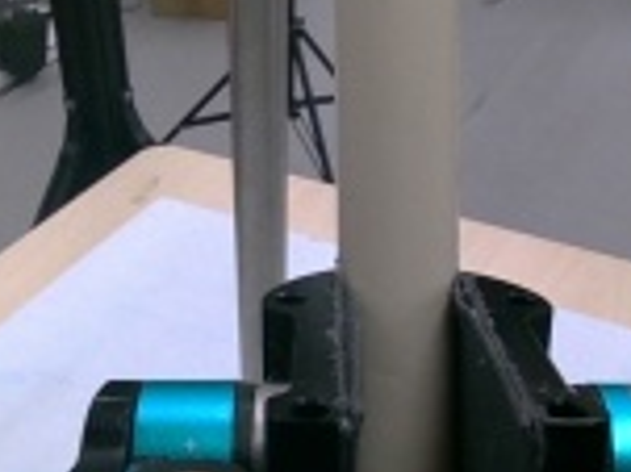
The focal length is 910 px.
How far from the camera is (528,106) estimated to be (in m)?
2.376

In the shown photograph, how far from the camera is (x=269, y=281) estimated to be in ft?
1.060

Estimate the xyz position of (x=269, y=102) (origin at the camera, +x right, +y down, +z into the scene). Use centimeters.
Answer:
(-1.5, -4.1, 29.0)

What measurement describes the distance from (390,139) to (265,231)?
21.8 centimetres

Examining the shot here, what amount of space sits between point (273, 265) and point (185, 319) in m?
0.247

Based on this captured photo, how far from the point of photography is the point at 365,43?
0.319ft

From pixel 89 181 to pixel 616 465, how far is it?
1.483 m

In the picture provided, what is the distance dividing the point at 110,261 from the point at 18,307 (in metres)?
0.066

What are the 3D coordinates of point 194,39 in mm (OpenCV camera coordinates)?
(-356, -570, 2711)

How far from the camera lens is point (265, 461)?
0.076 meters

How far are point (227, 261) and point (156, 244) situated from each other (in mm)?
54

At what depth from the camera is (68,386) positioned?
19.76 inches

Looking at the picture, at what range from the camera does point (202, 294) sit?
1.896 ft

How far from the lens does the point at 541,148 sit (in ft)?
7.160

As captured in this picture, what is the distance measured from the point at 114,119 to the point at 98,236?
2.745 ft

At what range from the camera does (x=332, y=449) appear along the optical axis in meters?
0.074

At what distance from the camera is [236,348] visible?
1.747 ft

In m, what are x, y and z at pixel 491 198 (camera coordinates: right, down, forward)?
(0.378, -0.078, 1.979)
